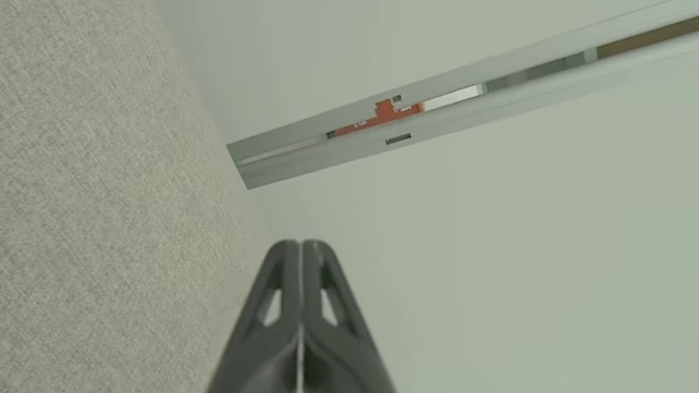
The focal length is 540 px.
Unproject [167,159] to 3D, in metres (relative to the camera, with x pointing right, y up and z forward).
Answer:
(-0.111, 0.023, 0.318)

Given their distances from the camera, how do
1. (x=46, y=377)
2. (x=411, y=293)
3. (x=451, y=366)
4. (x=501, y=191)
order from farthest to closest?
(x=451, y=366) → (x=411, y=293) → (x=501, y=191) → (x=46, y=377)

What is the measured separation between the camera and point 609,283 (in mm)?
898

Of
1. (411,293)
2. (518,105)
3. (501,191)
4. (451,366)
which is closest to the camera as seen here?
(518,105)

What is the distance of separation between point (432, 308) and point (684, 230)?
388mm

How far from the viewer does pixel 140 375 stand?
9.23 inches

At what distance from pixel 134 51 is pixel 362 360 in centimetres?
30.0

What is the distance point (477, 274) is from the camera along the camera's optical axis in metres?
0.889

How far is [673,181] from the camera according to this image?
806mm

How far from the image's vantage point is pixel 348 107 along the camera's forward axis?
0.753 meters

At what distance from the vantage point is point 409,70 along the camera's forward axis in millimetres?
728

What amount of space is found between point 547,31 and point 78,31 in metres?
0.594

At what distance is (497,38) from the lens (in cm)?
70.8

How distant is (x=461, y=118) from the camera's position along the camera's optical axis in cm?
75.6

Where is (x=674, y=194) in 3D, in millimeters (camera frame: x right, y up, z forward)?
(461, 2, 816)

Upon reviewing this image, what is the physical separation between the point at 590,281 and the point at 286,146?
0.531 m

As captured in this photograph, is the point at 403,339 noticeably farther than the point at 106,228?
Yes

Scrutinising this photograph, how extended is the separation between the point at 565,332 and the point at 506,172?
1.123 ft

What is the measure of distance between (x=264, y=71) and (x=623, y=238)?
59.1 cm

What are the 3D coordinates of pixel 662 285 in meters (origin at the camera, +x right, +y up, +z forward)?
(0.496, -0.144, 0.900)

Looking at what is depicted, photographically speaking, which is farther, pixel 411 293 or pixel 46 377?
pixel 411 293

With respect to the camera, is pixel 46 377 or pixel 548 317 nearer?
pixel 46 377

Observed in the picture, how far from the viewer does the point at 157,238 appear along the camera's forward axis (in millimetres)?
279
